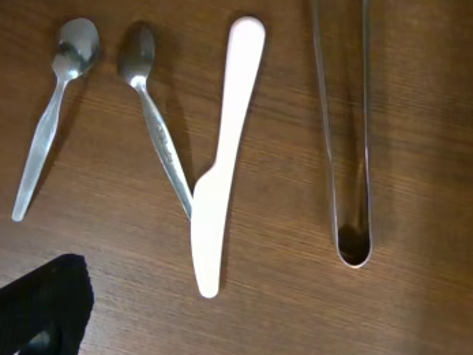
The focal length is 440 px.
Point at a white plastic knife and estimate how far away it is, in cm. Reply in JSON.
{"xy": [211, 191], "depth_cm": 27.7}
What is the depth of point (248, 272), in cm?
27.6
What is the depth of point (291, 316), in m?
0.273
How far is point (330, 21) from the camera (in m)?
0.277
